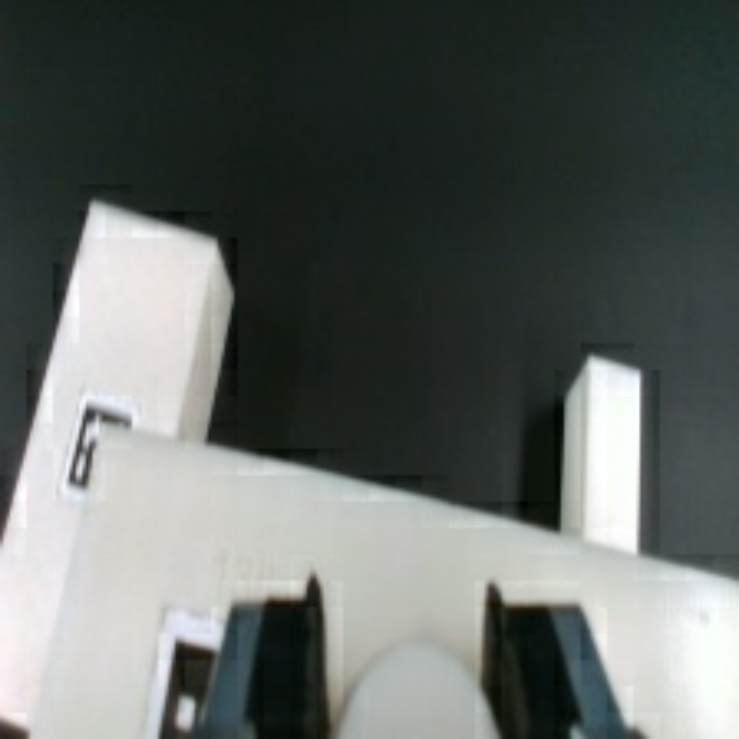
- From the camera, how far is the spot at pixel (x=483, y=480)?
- about 0.231 metres
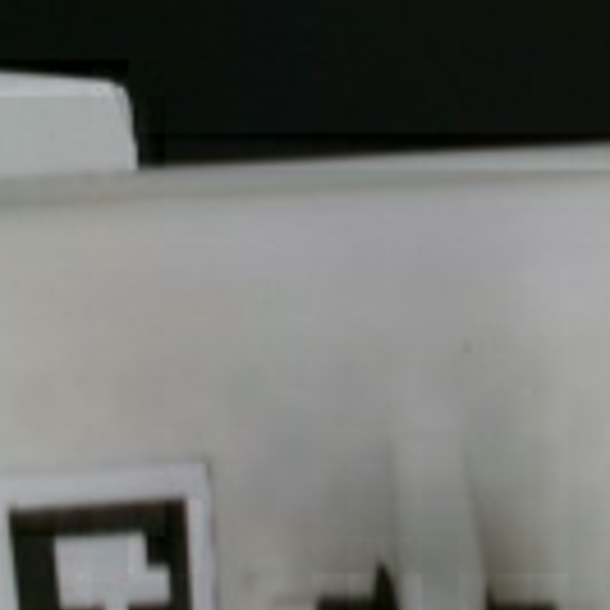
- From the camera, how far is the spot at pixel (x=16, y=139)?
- about 0.186 metres
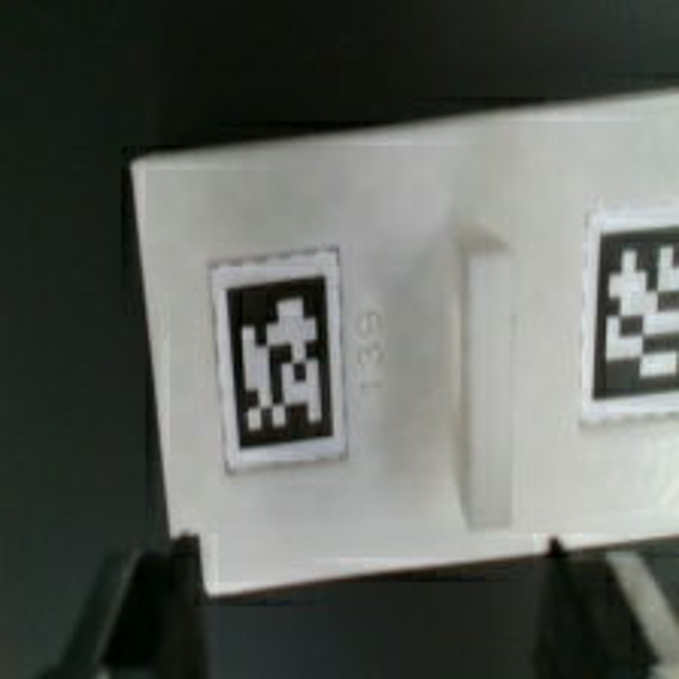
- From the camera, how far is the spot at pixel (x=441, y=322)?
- about 0.102 metres
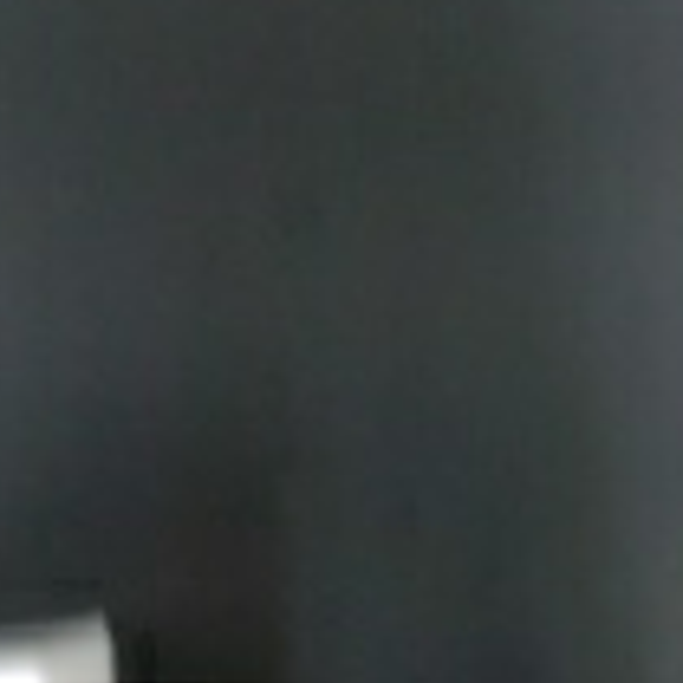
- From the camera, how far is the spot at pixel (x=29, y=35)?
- about 0.225 metres
